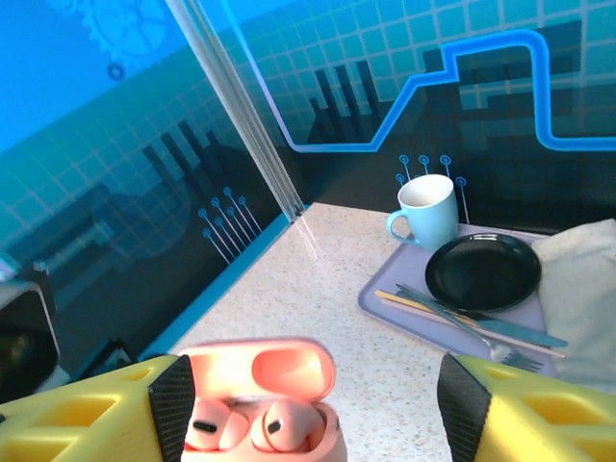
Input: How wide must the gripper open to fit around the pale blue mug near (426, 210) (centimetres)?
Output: About 9.8 cm.
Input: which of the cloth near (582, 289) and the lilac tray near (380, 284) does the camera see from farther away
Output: The more distant is the lilac tray.
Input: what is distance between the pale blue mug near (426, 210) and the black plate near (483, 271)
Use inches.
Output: The distance is about 4.6 in.
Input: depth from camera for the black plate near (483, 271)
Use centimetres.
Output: Approximately 53.2 cm.
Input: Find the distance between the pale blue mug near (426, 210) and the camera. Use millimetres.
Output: It's roughly 549 mm from the lens.
